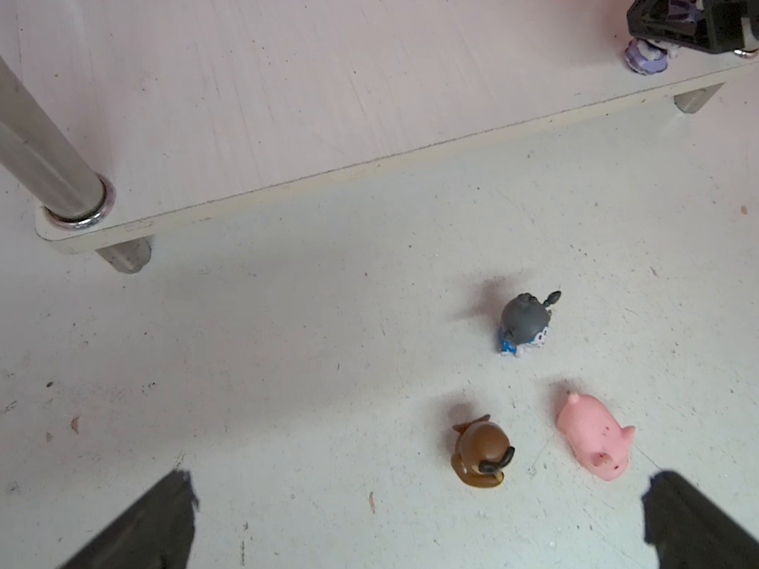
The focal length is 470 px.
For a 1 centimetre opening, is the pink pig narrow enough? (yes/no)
No
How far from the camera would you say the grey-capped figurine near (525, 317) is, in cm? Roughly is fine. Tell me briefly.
I'd estimate 27 centimetres.
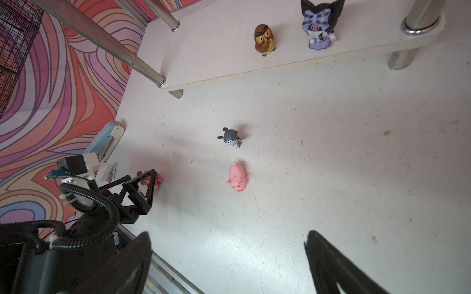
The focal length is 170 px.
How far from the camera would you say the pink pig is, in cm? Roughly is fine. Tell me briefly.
I'd estimate 31 centimetres.
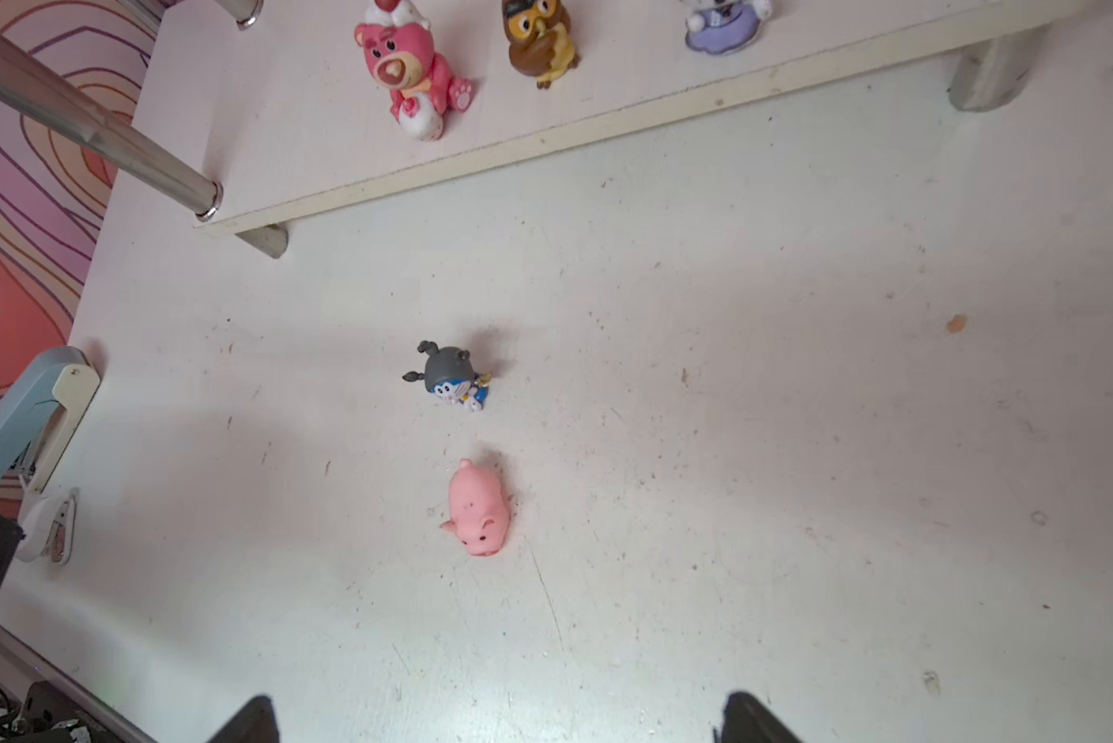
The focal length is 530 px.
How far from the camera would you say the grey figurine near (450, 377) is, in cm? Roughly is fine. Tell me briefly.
I'd estimate 30 centimetres.
